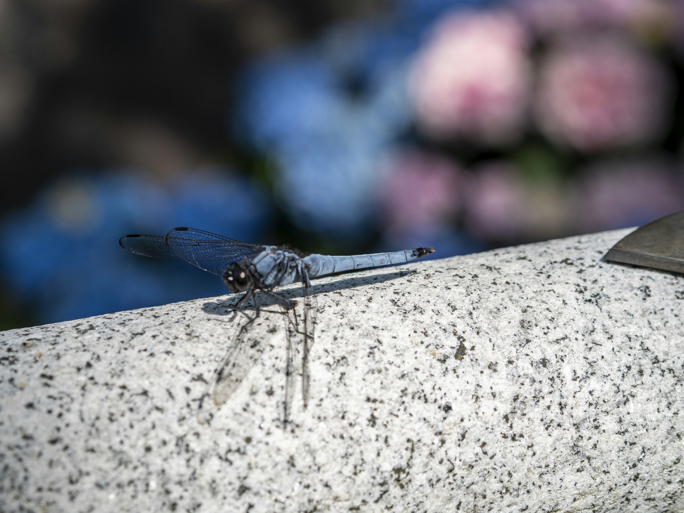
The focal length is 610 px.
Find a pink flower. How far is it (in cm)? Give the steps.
Pixel: (473, 78)
Edges: (457, 136), (491, 12)
Span in the image = √((491 - 457)² + (136 - 12)²) = 129 px
Actual span ≈ 14.0 cm
Distance from the camera = focal length × actual span / span in the image = 610 × 14.0 / 129 = 66.2 cm
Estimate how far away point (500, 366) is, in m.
0.370
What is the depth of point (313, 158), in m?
0.709
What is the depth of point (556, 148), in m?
0.711
